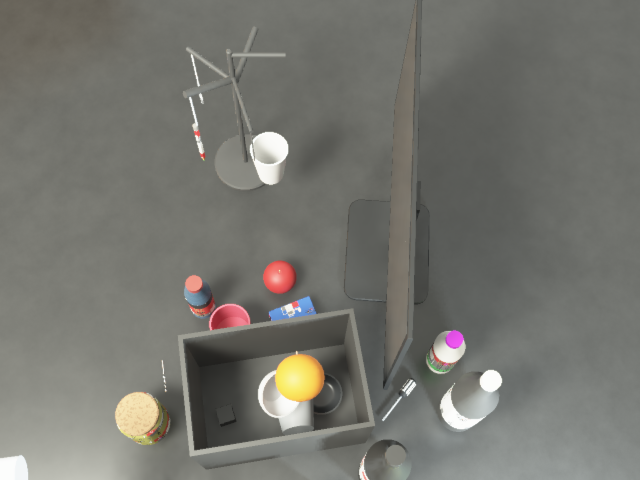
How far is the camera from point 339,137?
171.0cm

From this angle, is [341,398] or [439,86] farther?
[439,86]

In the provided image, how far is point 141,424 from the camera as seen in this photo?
4.462 feet

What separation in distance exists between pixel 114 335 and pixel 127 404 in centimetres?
20.6

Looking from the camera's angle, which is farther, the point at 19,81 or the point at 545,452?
the point at 19,81

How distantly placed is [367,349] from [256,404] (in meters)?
0.240

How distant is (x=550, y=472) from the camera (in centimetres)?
145.7

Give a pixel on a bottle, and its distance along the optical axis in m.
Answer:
[385, 462], 1.199 m

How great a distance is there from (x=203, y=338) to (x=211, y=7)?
2.859 feet

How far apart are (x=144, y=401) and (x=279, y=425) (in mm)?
262

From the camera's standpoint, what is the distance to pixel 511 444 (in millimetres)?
1474

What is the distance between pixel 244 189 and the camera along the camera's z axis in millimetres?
1648

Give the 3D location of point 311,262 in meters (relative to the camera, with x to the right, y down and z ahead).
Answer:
(-0.017, 0.046, 1.602)

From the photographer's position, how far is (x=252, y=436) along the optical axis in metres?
1.469

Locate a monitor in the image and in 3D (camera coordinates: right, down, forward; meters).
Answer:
(375, 223), at (0.115, -0.034, 1.625)

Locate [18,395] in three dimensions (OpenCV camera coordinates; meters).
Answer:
(-0.575, 0.296, 1.492)

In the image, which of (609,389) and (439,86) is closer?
(609,389)

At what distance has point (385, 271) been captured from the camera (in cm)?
158.7

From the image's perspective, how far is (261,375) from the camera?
1511mm
